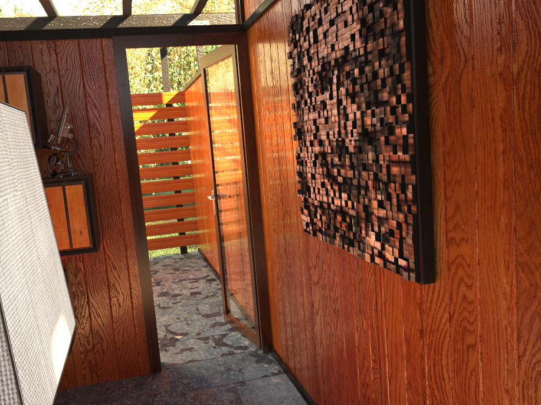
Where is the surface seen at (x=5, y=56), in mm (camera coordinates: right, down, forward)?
(-1372, -755, 2693)

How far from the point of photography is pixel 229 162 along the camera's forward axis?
3.41 metres

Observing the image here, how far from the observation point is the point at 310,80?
1.92 meters

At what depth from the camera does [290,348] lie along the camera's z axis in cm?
283

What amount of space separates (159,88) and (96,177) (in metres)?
7.66

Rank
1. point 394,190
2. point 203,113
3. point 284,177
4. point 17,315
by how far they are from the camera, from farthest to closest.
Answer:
point 203,113 → point 284,177 → point 394,190 → point 17,315

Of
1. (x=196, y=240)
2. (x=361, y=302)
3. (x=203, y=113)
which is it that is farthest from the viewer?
(x=196, y=240)

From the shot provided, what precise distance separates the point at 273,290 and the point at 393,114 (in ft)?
6.15

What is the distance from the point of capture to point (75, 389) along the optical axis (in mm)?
2914

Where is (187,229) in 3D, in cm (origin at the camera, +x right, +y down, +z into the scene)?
(-100, 33, 629)

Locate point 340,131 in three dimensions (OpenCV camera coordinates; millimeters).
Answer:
(231, -233, 1729)

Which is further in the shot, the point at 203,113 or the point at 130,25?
the point at 203,113

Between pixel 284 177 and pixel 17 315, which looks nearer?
pixel 17 315

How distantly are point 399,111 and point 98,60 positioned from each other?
2018 millimetres

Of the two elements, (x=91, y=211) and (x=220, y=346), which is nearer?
(x=91, y=211)

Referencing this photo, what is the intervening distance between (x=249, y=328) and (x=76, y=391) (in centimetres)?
112

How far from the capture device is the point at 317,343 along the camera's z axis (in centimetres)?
237

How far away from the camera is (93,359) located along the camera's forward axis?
2959 millimetres

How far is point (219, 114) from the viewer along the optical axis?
3.46m

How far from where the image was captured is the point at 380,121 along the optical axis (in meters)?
1.44

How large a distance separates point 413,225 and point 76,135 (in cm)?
210

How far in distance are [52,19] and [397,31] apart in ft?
7.02

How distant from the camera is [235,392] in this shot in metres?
2.74
